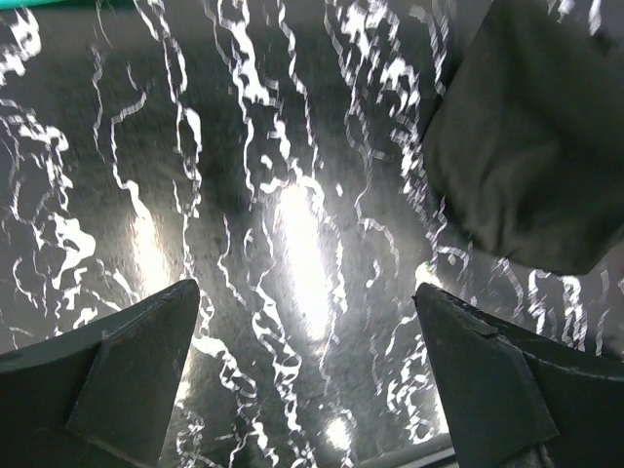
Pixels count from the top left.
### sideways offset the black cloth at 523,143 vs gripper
0.203 meters right.

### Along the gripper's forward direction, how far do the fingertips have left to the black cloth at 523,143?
About 0.225 meters.

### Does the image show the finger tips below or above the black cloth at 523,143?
Below.

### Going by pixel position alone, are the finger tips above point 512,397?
Yes.

